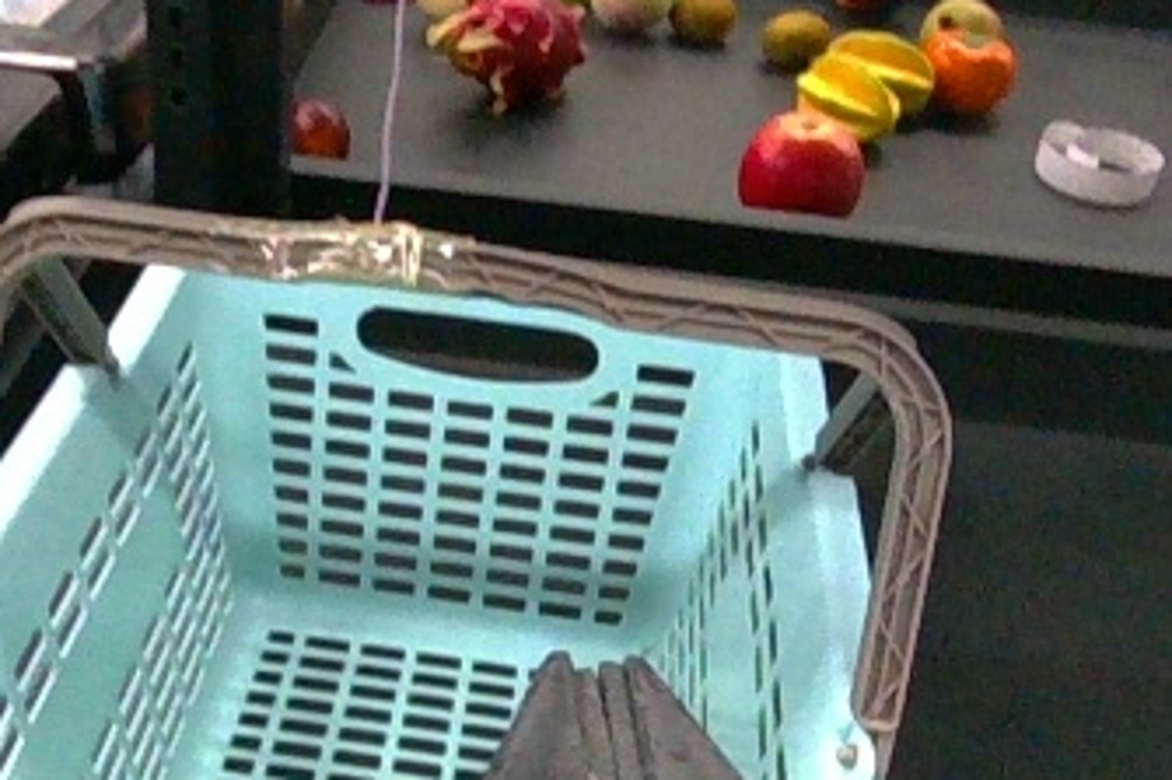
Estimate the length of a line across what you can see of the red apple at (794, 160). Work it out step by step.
Actual size: about 9.1 cm
Opposite edges: (744, 155), (863, 167)
Size in the image = sqrt((863 - 744)^2 + (167 - 155)^2) = 120 px
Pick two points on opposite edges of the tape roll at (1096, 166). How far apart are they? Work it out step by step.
Actual size: about 10.5 cm
Opposite edges: (1036, 156), (1160, 177)
Size in the image = sqrt((1160 - 1036)^2 + (177 - 156)^2) = 126 px
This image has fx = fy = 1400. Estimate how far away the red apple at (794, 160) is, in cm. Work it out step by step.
Distance from the camera = focal length * actual size / size in the image = 1400 * 9.1 / 120 = 106.2 cm
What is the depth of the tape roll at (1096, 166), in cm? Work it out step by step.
Distance from the camera = focal length * actual size / size in the image = 1400 * 10.5 / 126 = 116.7 cm
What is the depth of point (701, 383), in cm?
62.6
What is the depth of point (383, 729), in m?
0.659
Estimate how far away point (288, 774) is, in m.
0.631
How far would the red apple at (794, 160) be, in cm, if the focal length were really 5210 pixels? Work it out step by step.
Distance from the camera = focal length * actual size / size in the image = 5210 * 9.1 / 120 = 395.1 cm
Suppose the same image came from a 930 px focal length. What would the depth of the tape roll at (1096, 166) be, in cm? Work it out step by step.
Distance from the camera = focal length * actual size / size in the image = 930 * 10.5 / 126 = 77.5 cm
